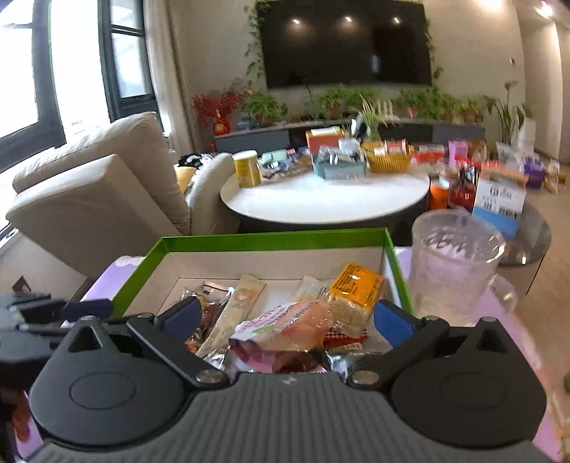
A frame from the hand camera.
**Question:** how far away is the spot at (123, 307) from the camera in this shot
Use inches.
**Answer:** approximately 9.0 inches

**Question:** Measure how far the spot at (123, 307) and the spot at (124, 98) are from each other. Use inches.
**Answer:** approximately 76.7 inches

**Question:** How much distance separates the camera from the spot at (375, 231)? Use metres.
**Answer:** approximately 0.271 metres

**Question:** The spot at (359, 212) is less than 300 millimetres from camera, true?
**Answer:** no

